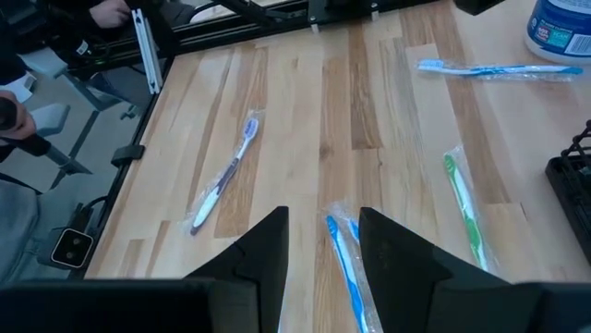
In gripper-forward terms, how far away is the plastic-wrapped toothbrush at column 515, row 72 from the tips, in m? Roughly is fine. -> 0.31m
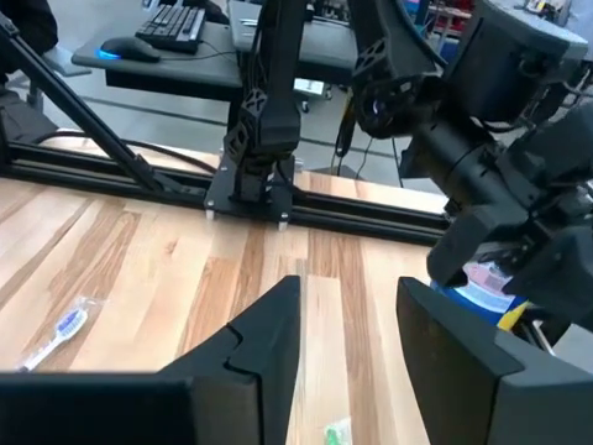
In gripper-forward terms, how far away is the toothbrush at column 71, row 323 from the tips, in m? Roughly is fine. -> 0.23m
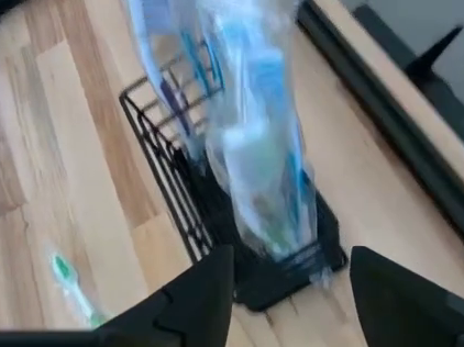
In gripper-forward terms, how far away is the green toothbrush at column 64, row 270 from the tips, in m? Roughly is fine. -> 0.17m
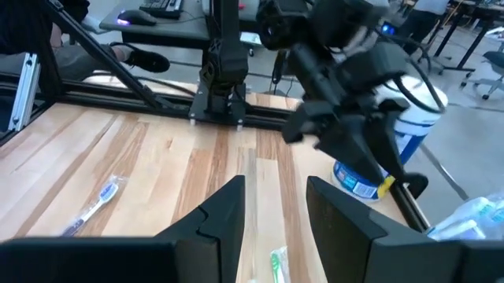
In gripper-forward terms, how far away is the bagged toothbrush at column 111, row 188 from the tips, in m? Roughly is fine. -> 0.24m
